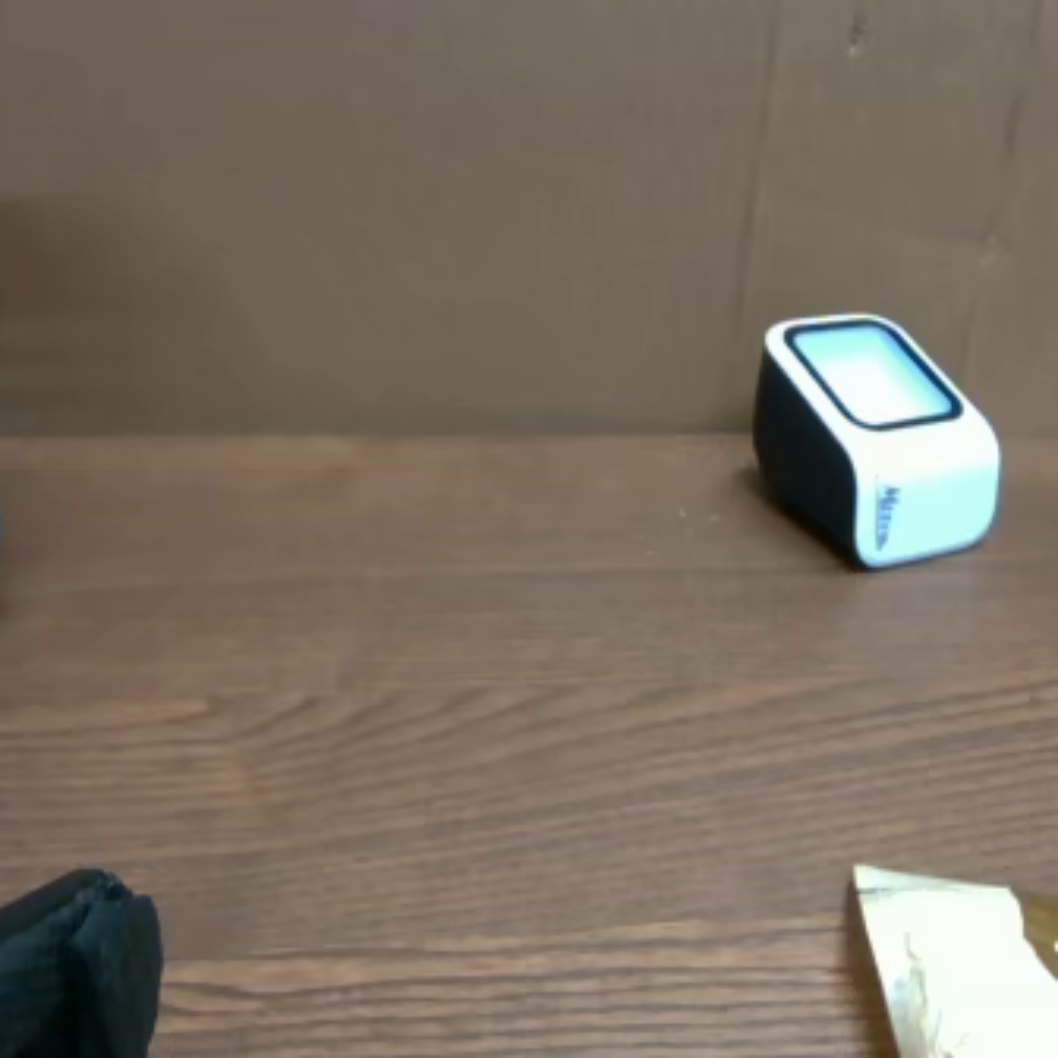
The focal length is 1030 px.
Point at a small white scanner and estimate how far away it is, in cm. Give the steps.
Location: (873, 442)
Endpoints: (766, 334), (962, 547)
Size in pixels = √((962 − 766)² + (547 − 334)²) = 289 px
Actual size ≈ 14.5 cm
Distance = focal length × actual size / size in pixels = 1030 × 14.5 / 289 = 51.7 cm
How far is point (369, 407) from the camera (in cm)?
60.9
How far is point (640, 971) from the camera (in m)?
0.288
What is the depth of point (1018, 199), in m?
0.590
